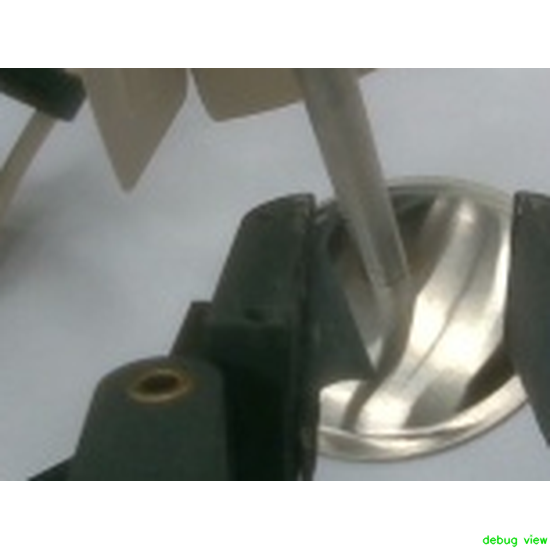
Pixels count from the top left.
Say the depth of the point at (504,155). 36.8cm.
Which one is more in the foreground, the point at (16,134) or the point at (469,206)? The point at (469,206).
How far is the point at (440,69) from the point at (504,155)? 8.6cm.
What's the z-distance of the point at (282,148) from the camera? 42.3cm.
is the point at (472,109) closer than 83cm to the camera Yes.
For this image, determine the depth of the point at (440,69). 42.9cm.
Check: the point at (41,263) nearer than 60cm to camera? Yes.
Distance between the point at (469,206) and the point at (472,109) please 7.9cm.
